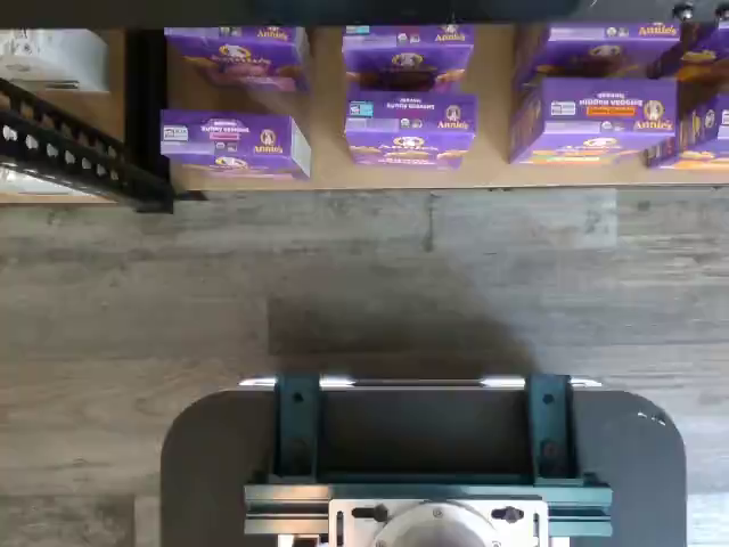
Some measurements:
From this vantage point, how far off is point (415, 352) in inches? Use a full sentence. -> Point (415, 352) lies at roughly 39.9 inches from the camera.
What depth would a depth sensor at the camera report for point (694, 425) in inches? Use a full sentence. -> From the look of it, point (694, 425) is 39.5 inches from the camera.
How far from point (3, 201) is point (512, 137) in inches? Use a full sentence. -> As the crow flies, point (512, 137) to point (3, 201) is 28.0 inches.
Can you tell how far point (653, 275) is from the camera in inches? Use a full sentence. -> From the viewpoint of this photo, point (653, 275) is 39.5 inches away.
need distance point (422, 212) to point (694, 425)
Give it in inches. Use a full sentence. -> The Euclidean distance from point (422, 212) to point (694, 425) measures 19.7 inches.
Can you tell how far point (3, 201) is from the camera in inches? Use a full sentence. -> Point (3, 201) appears at a camera distance of 38.3 inches.
